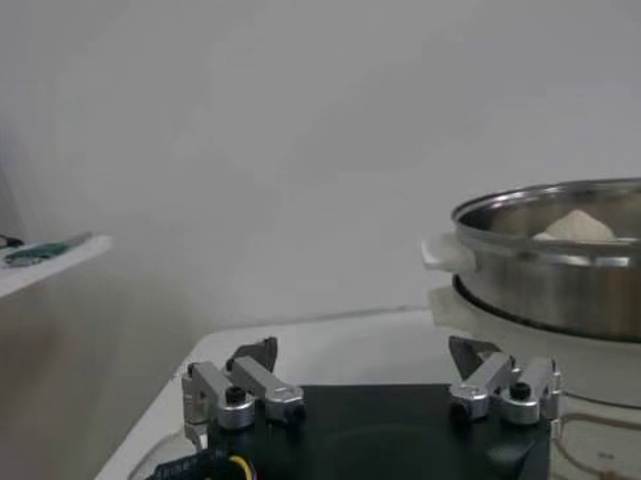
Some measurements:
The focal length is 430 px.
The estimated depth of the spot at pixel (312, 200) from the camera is 73 cm.
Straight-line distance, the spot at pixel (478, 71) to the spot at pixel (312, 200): 33 cm.
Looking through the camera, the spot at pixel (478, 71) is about 66 cm away.
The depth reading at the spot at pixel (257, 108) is 71 cm.
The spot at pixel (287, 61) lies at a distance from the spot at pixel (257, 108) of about 9 cm.
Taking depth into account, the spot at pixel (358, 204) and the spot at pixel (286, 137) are 16 cm apart.
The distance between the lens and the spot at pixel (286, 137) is 71 cm.
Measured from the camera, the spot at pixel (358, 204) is 73 cm away.
